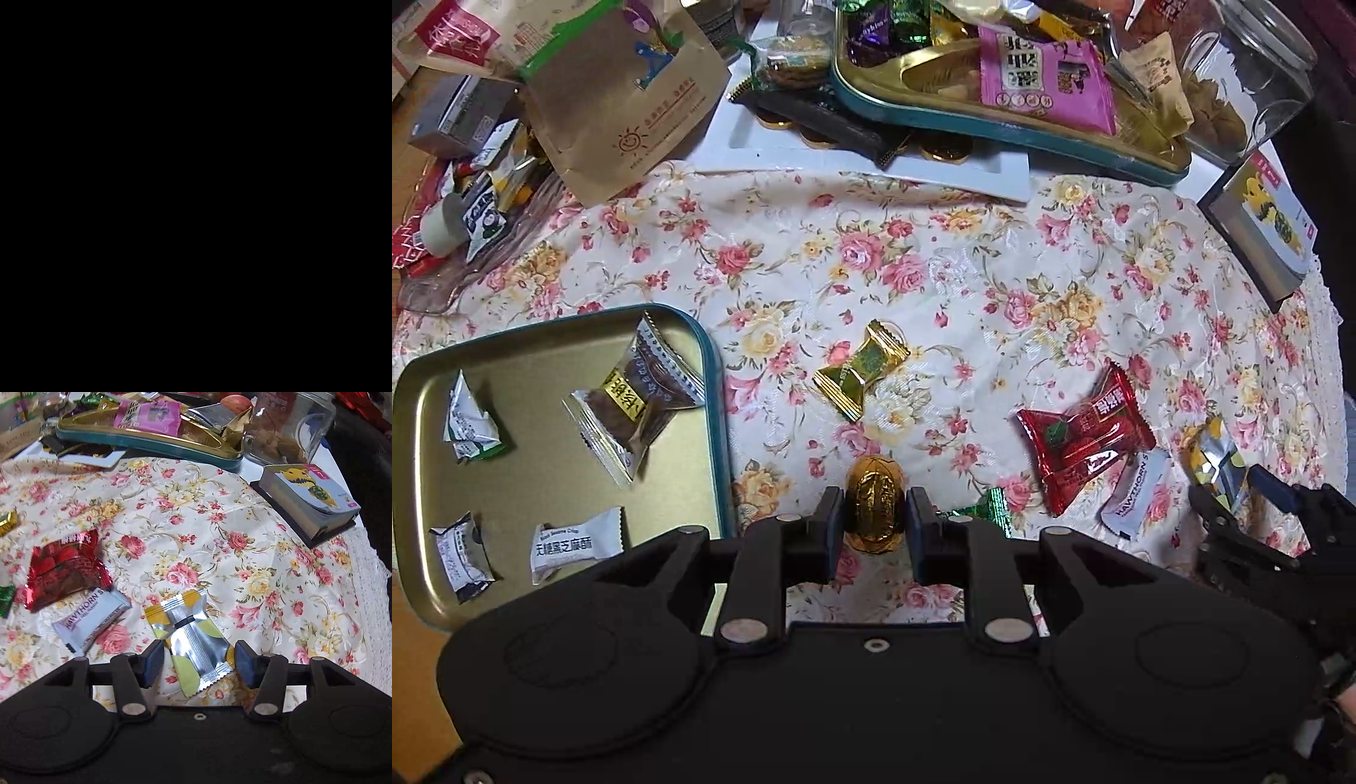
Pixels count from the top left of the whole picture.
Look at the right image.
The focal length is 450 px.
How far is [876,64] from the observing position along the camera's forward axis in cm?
22.6

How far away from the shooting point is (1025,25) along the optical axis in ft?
0.78

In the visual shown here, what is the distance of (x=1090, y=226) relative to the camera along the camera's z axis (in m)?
0.28

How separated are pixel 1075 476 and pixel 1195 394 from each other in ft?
0.44

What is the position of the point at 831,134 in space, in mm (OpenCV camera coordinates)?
(-31, -172, 265)

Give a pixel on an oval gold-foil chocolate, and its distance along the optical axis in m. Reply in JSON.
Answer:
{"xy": [875, 504], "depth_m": 0.142}

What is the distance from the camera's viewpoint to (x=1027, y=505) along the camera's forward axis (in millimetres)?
251

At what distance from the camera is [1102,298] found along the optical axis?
274mm

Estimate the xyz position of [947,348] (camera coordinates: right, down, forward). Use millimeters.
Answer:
(41, -27, 266)

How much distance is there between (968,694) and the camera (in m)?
0.05

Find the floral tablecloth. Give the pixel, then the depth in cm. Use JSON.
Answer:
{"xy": [935, 290], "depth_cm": 27.3}

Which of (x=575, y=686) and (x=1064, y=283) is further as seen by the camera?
(x=1064, y=283)

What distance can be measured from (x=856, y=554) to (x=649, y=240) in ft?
0.79

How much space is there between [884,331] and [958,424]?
69 mm

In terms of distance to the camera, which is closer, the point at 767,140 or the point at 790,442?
the point at 790,442

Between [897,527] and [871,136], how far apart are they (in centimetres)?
23.8

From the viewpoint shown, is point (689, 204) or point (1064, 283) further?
point (1064, 283)

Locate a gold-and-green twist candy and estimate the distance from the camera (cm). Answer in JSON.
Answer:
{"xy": [863, 378], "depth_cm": 24.3}

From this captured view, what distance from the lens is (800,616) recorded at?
233 millimetres

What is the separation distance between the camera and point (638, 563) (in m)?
0.08
